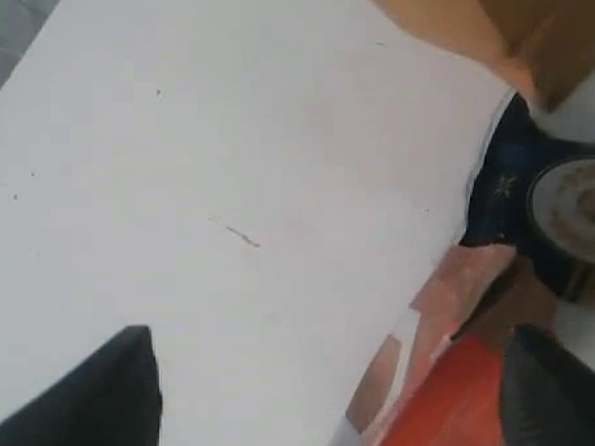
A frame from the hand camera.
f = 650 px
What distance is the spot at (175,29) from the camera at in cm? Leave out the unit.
47.4
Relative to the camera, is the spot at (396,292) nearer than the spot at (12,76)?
Yep
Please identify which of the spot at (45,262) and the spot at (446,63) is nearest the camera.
spot at (446,63)
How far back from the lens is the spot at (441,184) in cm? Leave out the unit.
36.5
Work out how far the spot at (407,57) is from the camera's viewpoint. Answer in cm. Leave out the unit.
39.5
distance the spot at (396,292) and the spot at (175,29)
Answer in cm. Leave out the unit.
25.7
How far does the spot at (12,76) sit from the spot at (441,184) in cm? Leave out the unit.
36.5
